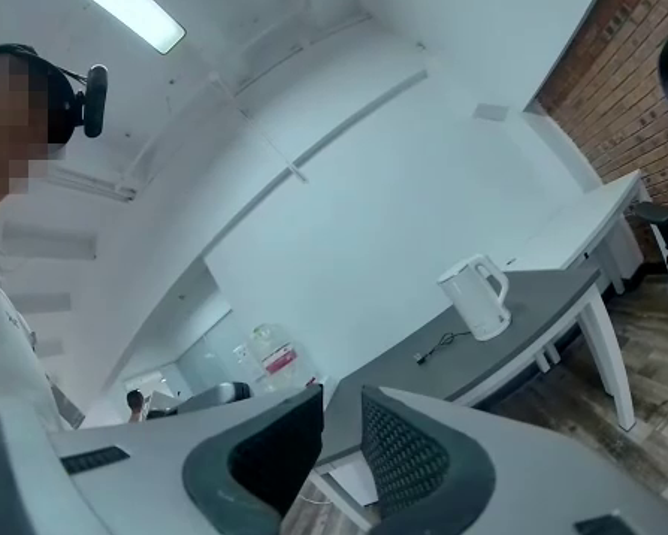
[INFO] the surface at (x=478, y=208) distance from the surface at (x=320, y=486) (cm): 160
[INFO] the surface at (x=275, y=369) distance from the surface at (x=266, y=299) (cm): 51
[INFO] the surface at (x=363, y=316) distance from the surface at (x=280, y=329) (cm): 52
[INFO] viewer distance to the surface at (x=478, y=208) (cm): 122
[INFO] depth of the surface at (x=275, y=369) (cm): 117
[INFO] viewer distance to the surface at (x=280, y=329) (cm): 131
